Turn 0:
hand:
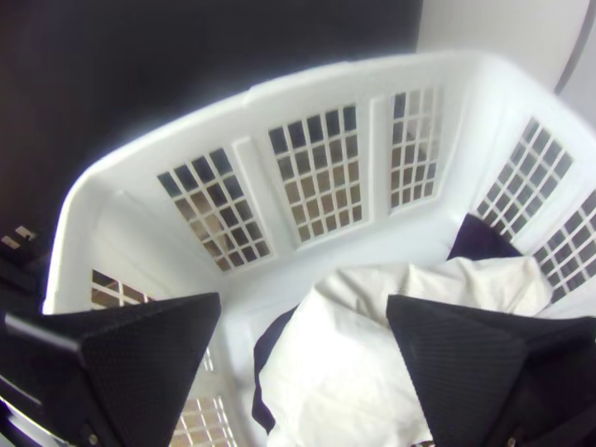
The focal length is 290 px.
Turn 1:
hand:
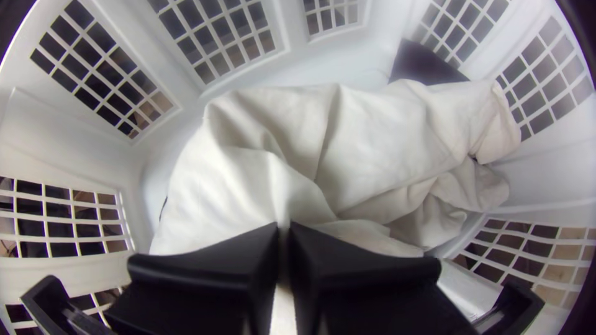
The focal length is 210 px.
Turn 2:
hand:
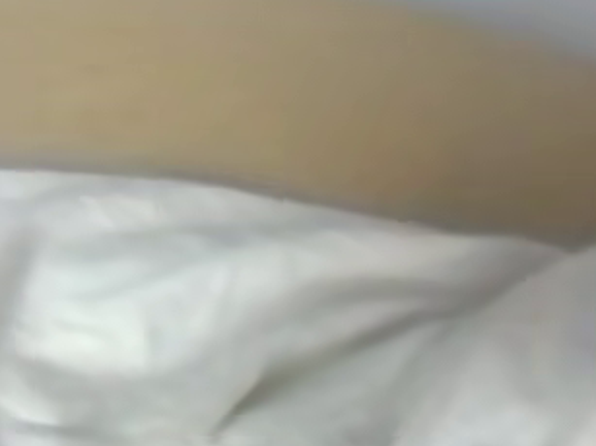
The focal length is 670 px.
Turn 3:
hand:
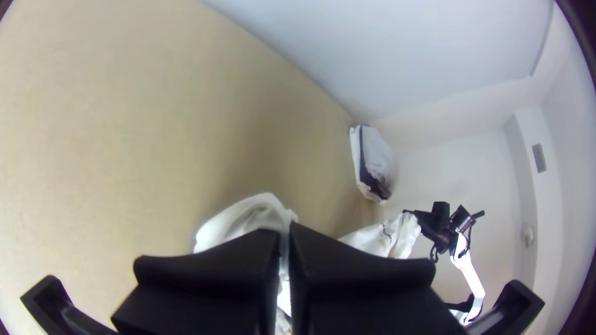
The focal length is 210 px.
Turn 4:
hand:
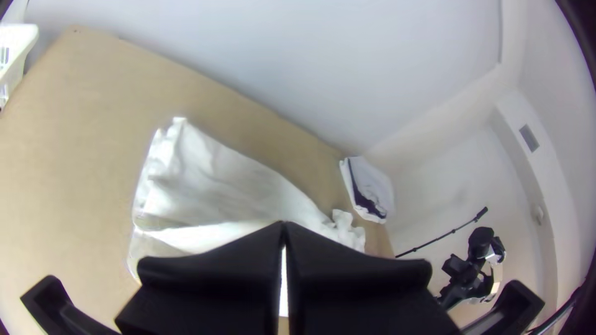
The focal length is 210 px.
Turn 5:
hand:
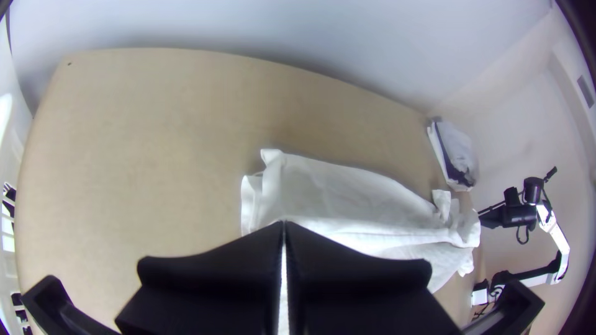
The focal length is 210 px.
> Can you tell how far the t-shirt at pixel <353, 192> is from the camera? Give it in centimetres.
It's about 28.3cm away.
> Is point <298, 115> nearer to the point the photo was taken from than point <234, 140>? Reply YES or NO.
NO
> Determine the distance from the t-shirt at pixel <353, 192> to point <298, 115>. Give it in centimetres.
Approximately 13.5cm.
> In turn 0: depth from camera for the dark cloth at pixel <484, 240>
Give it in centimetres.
36.7cm.
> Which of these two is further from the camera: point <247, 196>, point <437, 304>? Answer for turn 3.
Point <247, 196> is farther.
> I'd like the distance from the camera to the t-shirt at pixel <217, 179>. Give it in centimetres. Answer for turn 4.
32.0cm or so.
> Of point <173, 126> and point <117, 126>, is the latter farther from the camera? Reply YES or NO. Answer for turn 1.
NO
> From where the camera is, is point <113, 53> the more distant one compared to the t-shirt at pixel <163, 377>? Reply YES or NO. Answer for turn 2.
YES
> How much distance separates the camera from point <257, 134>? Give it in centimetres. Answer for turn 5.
Maybe 25.7cm.
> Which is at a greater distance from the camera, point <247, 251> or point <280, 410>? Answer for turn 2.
Point <247, 251> is deeper.
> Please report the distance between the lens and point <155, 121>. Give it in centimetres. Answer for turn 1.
About 24.2cm.
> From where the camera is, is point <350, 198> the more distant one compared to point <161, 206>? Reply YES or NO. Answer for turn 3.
YES
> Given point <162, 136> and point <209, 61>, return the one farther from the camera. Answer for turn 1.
Point <162, 136> is more distant.
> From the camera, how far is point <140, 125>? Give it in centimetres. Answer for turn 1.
Approximately 23.4cm.
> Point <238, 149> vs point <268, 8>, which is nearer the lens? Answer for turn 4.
It looks like point <238, 149> is nearer.
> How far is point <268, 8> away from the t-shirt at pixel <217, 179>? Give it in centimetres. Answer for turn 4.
My estimate is 49.6cm.
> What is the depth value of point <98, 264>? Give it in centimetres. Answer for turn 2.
About 22.4cm.
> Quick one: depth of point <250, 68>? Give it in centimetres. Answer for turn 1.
Somewhere near 24.4cm.
